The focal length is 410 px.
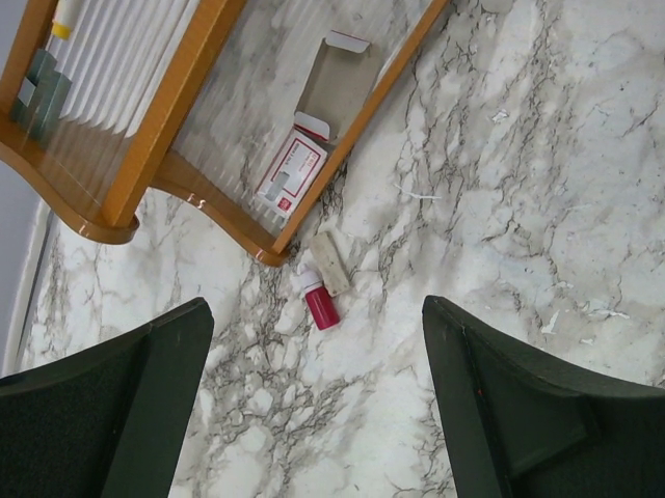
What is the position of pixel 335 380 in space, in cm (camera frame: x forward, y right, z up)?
(36.4, -0.1, -11.3)

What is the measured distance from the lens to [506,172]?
0.299 m

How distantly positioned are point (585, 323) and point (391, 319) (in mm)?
142

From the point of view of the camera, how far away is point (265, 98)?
14.65 inches

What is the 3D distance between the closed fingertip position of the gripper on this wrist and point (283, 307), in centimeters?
23.7

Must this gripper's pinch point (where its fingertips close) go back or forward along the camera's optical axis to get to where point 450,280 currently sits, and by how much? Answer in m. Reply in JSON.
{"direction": "forward", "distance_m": 0.170}

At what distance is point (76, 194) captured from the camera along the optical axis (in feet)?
0.787

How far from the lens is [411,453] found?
341 millimetres

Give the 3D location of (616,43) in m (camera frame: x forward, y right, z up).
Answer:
(0.268, 0.186, 0.141)

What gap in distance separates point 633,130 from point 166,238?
0.416 meters

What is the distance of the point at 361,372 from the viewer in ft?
1.161

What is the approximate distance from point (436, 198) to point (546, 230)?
0.269ft

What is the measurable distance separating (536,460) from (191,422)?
0.436m

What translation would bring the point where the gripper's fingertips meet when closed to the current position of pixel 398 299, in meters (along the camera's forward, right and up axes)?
(0.188, 0.058, -0.019)

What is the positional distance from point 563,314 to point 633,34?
0.192m

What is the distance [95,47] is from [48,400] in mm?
259

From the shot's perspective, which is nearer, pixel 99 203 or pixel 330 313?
pixel 99 203

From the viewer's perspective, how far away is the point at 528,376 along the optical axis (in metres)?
0.076

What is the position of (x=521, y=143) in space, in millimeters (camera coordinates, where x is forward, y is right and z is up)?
(294, 134, 80)

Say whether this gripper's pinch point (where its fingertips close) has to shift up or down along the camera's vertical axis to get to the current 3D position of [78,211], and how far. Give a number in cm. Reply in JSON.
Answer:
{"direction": "up", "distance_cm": 4.3}

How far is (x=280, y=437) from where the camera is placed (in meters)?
0.391

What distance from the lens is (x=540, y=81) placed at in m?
0.286

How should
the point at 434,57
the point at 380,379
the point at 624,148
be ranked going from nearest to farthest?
the point at 624,148 → the point at 434,57 → the point at 380,379

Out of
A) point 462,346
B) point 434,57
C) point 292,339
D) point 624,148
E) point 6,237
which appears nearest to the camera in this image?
point 462,346

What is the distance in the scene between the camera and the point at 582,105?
0.911 ft

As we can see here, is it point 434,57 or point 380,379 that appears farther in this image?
point 380,379

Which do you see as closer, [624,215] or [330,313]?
[624,215]
